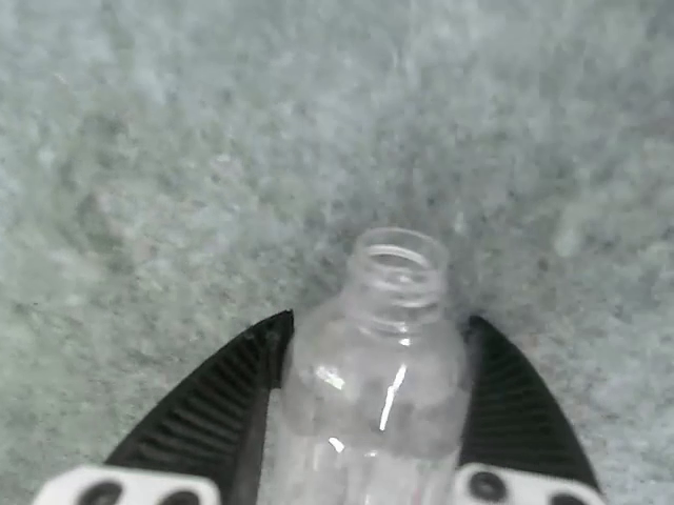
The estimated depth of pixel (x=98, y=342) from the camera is 13.6 cm.
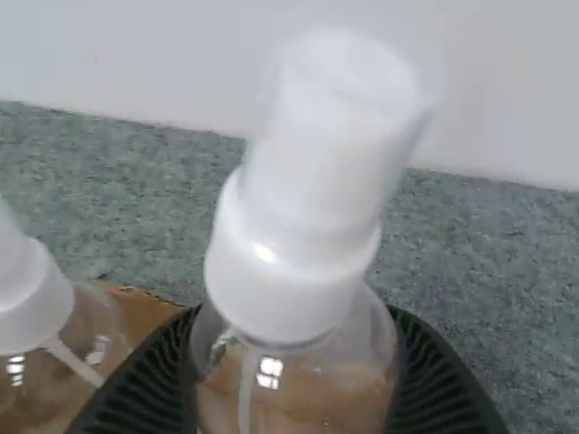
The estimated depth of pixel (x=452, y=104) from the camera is 29.4 cm.
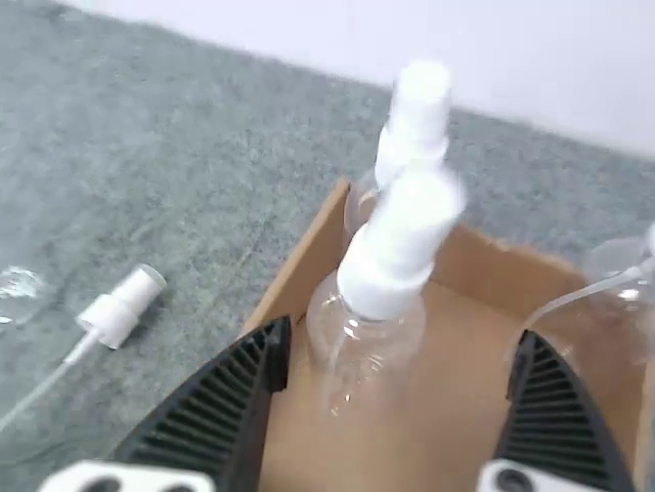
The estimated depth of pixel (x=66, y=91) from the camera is 36.0 cm.
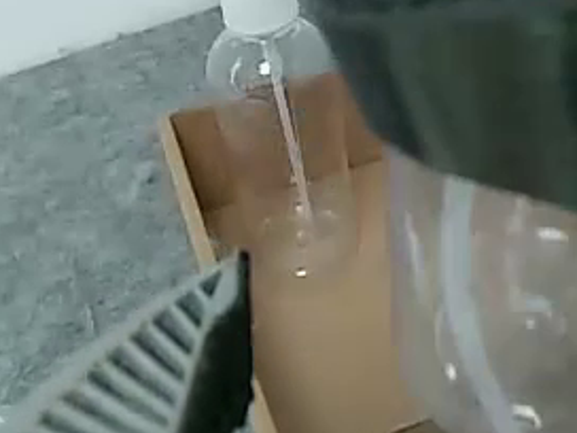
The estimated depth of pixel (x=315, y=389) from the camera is 29.7 cm.
